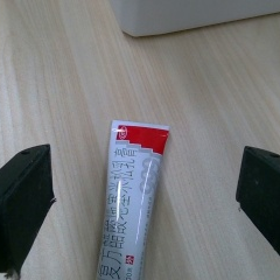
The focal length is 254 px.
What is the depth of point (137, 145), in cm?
14.0
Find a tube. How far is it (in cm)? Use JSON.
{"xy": [133, 204], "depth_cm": 12.6}
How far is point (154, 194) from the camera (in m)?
0.132
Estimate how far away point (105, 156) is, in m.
0.151
